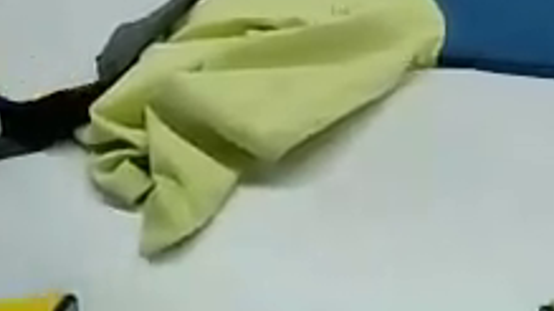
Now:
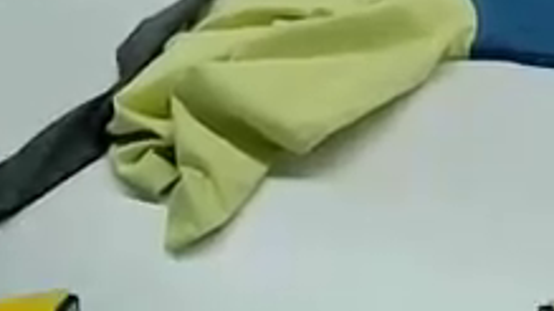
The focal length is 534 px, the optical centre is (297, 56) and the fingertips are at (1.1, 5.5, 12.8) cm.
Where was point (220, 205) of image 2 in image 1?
[194, 212]
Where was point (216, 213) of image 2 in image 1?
[189, 220]
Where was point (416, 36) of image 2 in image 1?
[385, 45]
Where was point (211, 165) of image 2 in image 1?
[184, 173]
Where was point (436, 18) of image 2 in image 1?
[405, 27]
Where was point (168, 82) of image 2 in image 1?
[141, 92]
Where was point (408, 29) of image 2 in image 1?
[378, 38]
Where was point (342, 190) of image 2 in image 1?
[315, 197]
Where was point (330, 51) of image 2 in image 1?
[300, 61]
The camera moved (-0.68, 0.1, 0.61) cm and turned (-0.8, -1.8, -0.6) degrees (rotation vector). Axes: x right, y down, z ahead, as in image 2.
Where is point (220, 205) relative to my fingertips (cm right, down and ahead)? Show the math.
Same point in image 1: (194, 212)
Lens distortion: too large to triangulate
Depth by eye ≈ 25.4 cm
Right of the camera ≈ -3.8 cm
Down from the camera ≈ 7.4 cm
Offset = (right, down, depth) − fingertips = (-3.8, 7.4, 25.4) − (1.1, 5.5, 12.8) = (-4.9, 1.9, 12.6) cm
Between the fingers? no
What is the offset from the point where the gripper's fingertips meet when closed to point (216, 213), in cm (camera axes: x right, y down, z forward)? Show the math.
Same point in image 1: (189, 220)
Lens distortion: too large to triangulate
Depth by eye ≈ 25.1 cm
Right of the camera ≈ -4.0 cm
Down from the camera ≈ 7.7 cm
Offset = (right, down, depth) − fingertips = (-4.0, 7.7, 25.1) − (1.1, 5.5, 12.8) = (-5.1, 2.2, 12.3) cm
Between the fingers? no
